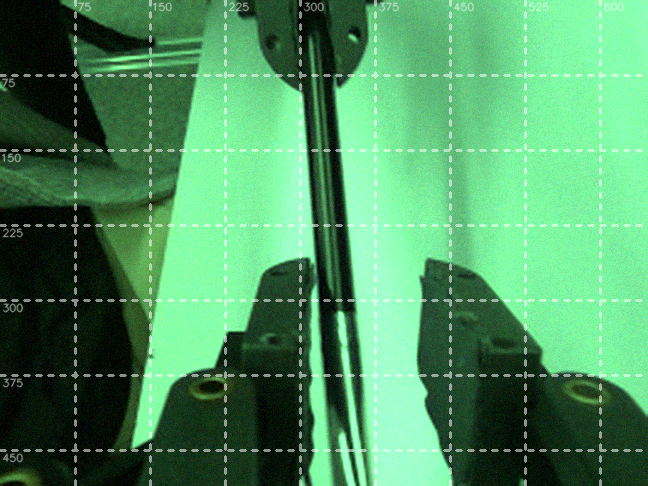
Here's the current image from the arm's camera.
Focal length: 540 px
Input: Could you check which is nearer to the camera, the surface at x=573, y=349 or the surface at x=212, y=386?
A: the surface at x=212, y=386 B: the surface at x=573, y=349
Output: A: the surface at x=212, y=386
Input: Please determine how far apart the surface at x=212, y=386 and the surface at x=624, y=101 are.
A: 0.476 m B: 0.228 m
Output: B: 0.228 m
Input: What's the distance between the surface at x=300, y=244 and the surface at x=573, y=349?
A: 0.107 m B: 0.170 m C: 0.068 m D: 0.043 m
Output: A: 0.107 m
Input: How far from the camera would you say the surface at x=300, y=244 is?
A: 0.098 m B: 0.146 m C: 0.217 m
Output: C: 0.217 m
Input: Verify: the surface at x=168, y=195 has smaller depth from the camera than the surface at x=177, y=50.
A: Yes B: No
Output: A: Yes
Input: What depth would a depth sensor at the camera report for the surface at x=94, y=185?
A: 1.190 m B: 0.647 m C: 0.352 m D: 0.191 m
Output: C: 0.352 m
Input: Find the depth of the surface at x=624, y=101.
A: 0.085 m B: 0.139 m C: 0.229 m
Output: C: 0.229 m
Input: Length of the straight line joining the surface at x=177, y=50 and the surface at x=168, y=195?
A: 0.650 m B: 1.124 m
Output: B: 1.124 m
